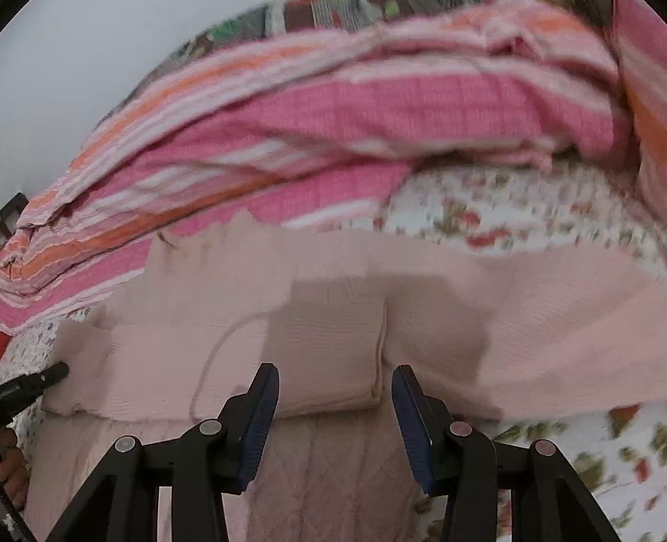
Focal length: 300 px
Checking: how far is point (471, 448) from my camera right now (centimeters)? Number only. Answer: 6
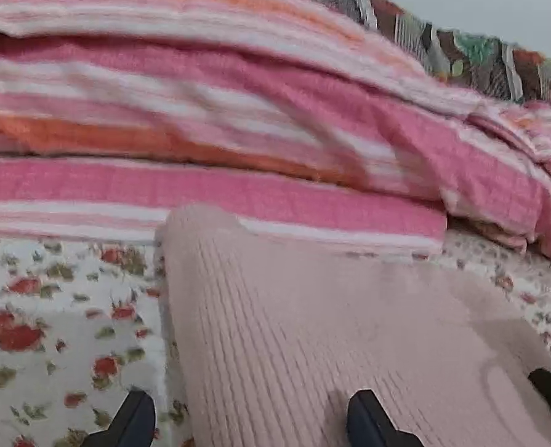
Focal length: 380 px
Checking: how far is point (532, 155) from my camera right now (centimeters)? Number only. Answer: 41
